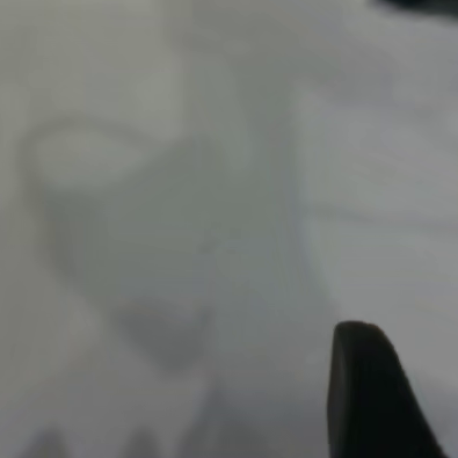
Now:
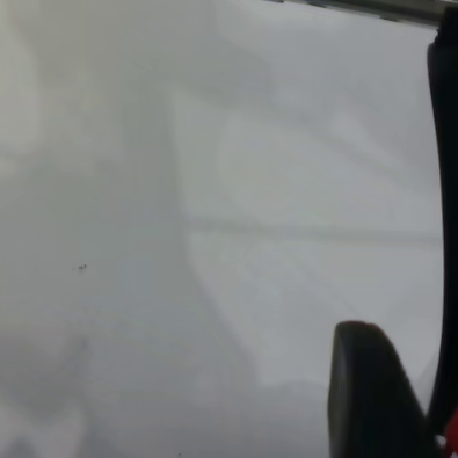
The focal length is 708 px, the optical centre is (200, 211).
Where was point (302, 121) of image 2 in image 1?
[410, 124]
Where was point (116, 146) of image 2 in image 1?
[240, 146]
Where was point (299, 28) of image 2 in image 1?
[410, 37]
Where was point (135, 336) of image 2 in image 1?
[254, 312]
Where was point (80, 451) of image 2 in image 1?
[208, 406]
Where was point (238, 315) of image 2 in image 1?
[346, 300]
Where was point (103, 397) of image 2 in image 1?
[228, 362]
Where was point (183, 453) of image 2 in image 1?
[296, 416]
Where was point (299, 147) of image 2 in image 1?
[407, 149]
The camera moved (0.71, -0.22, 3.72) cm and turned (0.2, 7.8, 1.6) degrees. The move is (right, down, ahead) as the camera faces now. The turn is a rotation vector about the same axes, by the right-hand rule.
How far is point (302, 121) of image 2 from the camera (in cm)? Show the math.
Same point in image 1: (410, 124)
Lens distortion: small
With the camera's turn undone = (410, 124) rotated by (-0.2, -7.8, -1.6) degrees = (306, 125)
Parallax in x = 306 - 302 = 4 px, too small to triangulate
Depth ~ 33.0 cm
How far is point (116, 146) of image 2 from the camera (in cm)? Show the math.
Same point in image 1: (240, 146)
Lens distortion: small
With the camera's turn undone = (240, 146) rotated by (-0.2, -7.8, -1.6) degrees = (142, 149)
Parallax in x = 142 - 116 = 26 px
Pixels from centre = 142 - 200 = -58 px
Depth = (focal length * move right - pixels from centre * move ahead) / parallax = (708 * 0.71 - (-58) * 3.72) / 26 = (502.68 - (-215.76)) / 26 = 718.44 / 26 = 27.6 cm
